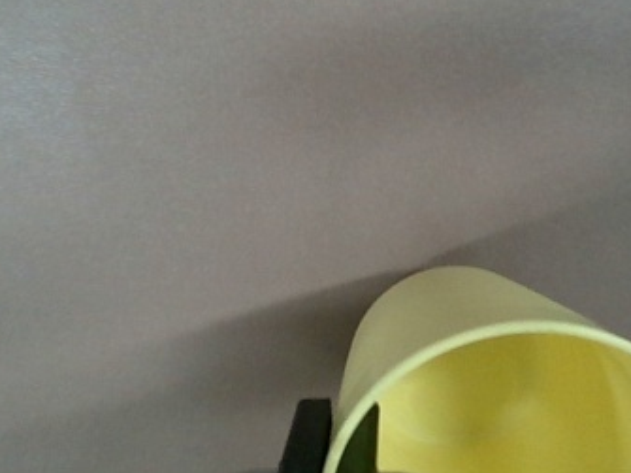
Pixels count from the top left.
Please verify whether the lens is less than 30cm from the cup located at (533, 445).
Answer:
yes
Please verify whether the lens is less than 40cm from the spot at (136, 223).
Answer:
yes
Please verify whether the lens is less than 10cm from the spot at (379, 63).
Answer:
no
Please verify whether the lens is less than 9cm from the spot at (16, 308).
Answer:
no
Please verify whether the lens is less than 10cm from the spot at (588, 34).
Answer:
no
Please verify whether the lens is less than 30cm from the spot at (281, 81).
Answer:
yes
